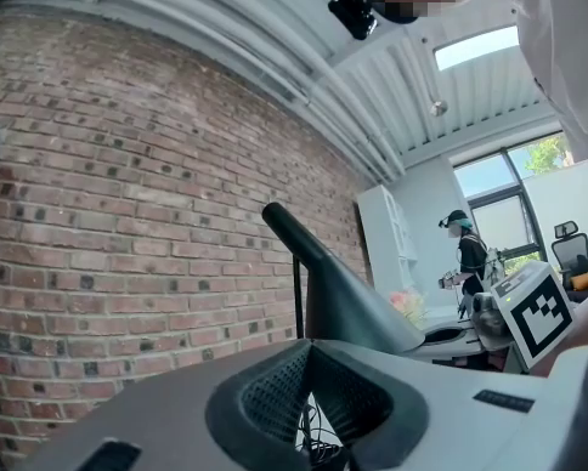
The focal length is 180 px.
How far does the camera sit from the person at (470, 250) (centimetres)? Number only. If something is missing from the image, reply "null".
=> 103
